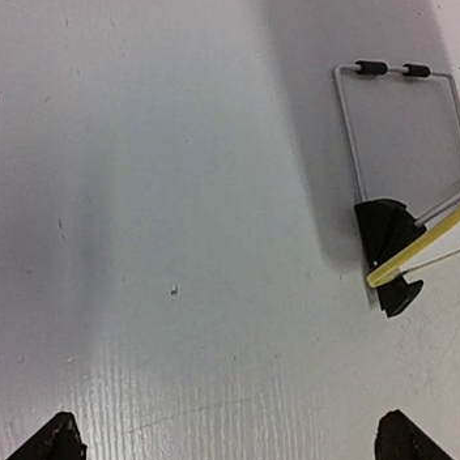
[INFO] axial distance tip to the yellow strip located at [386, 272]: 12.8 cm.
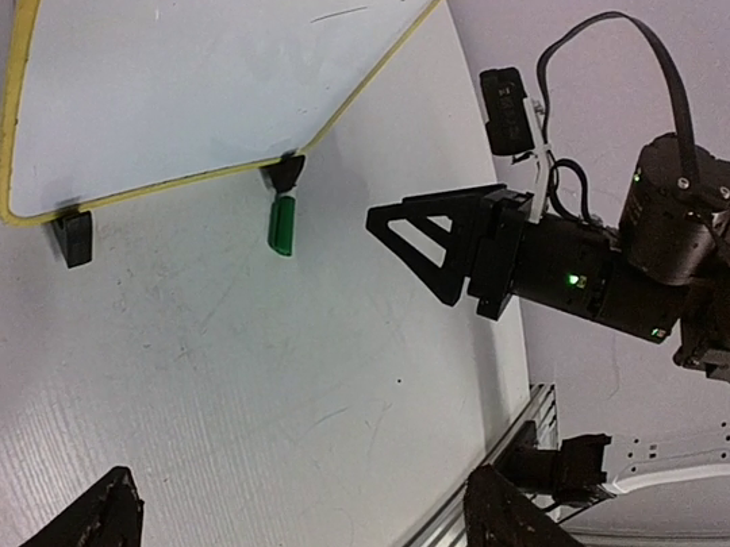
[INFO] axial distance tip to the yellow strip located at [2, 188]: 8.4 cm.
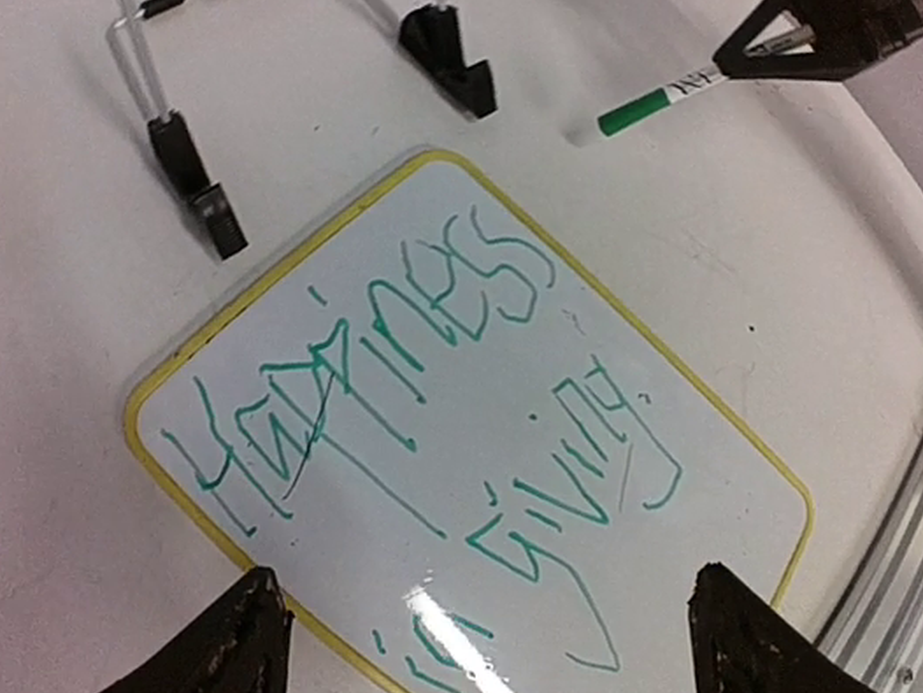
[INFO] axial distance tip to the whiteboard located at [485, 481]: 12.5 cm.
